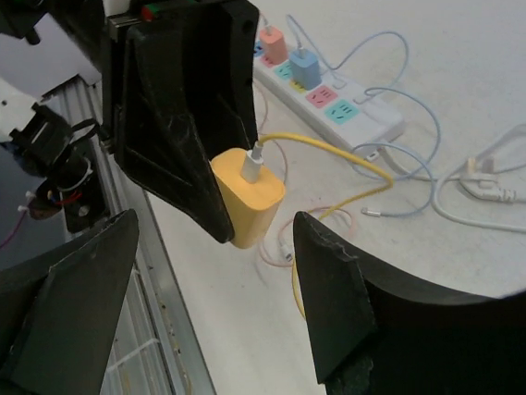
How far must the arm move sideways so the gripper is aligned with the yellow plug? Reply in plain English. 18 mm to the right to line up with the yellow plug.
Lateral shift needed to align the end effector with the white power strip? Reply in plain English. Probably 151 mm to the right.
